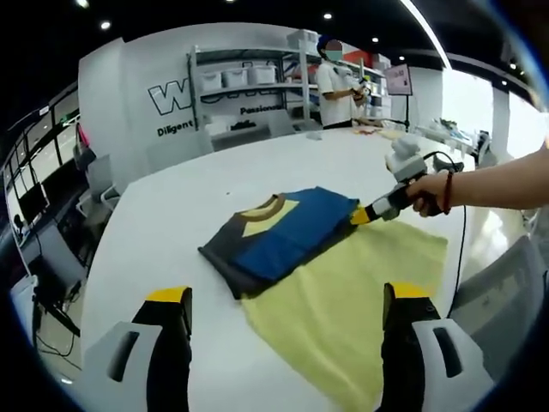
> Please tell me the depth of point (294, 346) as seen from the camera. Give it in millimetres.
Around 175 millimetres.
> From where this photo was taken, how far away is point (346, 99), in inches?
54.4 inches or so.
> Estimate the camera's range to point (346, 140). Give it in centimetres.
It's 103.8 centimetres away.
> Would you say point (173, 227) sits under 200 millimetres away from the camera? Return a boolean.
False
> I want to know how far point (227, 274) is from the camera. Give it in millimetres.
Depth: 269 millimetres.
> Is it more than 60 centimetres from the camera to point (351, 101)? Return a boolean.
True
